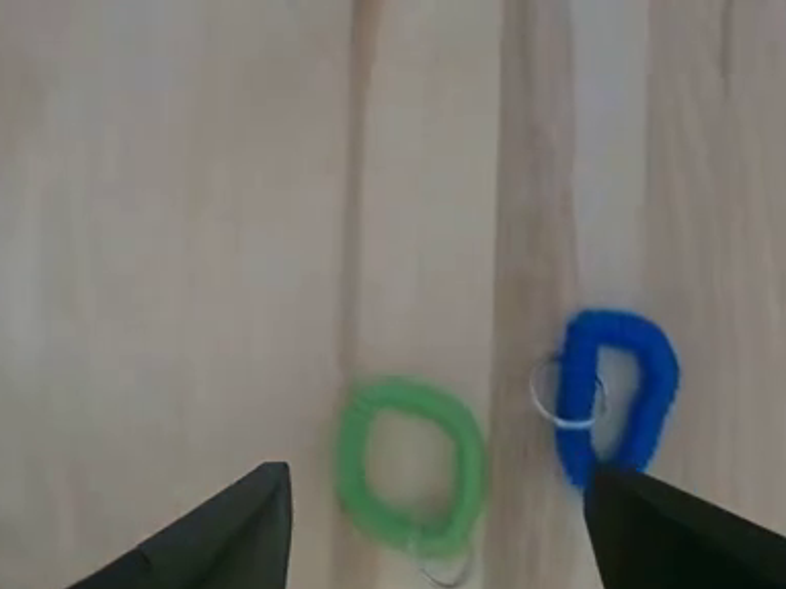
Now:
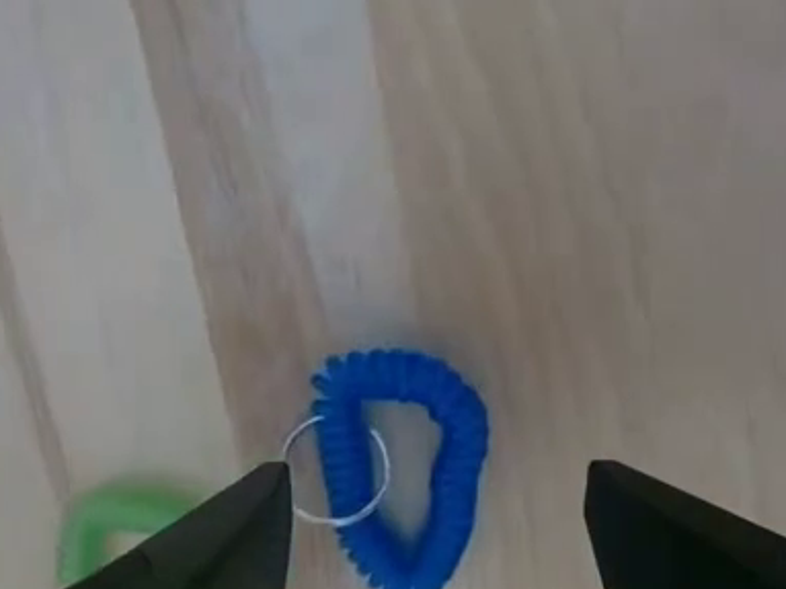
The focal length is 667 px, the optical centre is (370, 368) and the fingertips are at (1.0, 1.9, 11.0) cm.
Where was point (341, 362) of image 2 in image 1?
[587, 315]
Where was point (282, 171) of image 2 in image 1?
[570, 182]
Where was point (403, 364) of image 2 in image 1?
[630, 325]
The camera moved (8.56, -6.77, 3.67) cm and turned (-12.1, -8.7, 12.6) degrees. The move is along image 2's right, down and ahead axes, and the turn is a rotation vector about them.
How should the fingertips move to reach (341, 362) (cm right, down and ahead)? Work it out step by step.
In image 1: (587, 315)
Lens distortion: small
Corrected for the turn = (587, 315) rotated by (12.1, 8.7, -12.6) degrees = (684, 97)
Disparity in x = 684 − 341 = 343 px
Pixels from centre = 684 − 370 = 314 px
Depth = (focal length × move right − pixels from centre × move ahead) / disparity = (667 × 8.56 − 314 × 3.67) / 343 = (5709.52 − 1152.38) / 343 = 4557.14 / 343 = 13.3 cm
Right of the camera = (x − centre x) × depth / focal length = (341 − 370) × 13.3 / 667 = -0.6 cm
Down from the camera = (y − centre y) × depth / focal length = (362 − 368) × 13.3 / 667 = -0.1 cm
From the fingertips = (right, down, depth) − fingertips = (-0.6, -0.1, 13.3) − (1.0, 1.9, 11.0) = (-1.6, -2.0, 2.3) cm
Would the fingertips close on that exact spot? no
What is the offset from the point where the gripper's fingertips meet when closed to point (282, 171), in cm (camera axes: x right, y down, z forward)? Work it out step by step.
In image 1: (570, 182)
Lens distortion: small
Corrected for the turn = (570, 182) rotated by (12.1, 8.7, -12.6) degrees = (641, -57)
Disparity in x = 641 − 282 = 359 px
Pixels from centre = 641 − 370 = 271 px
Depth = (focal length × move right − pixels from centre × move ahead) / disparity = (667 × 8.56 − 271 × 3.67) / 359 = (5709.52 − 994.57) / 359 = 4714.95 / 359 = 13.1 cm
Right of the camera = (x − centre x) × depth / focal length = (282 − 370) × 13.1 / 667 = -1.7 cm
Down from the camera = (y − centre y) × depth / focal length = (171 − 368) × 13.1 / 667 = -3.9 cm
From the fingertips = (right, down, depth) − fingertips = (-1.7, -3.9, 13.1) − (1.0, 1.9, 11.0) = (-2.7, -5.8, 2.1) cm
Would the fingertips close on that exact spot? no
